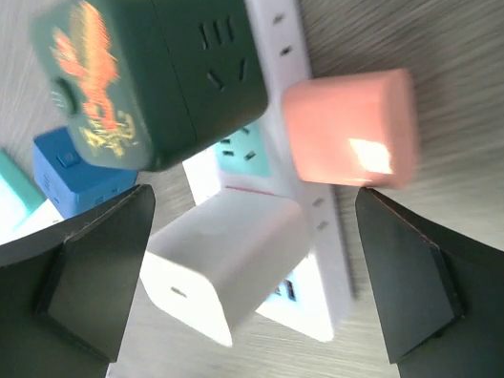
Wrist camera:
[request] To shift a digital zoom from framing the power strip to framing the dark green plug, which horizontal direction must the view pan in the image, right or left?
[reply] Left.
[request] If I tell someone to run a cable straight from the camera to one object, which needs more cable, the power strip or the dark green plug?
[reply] The power strip.
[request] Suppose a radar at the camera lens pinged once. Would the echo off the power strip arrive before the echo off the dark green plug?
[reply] No.
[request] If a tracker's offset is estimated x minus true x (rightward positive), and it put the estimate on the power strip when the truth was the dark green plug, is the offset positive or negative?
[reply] Positive.
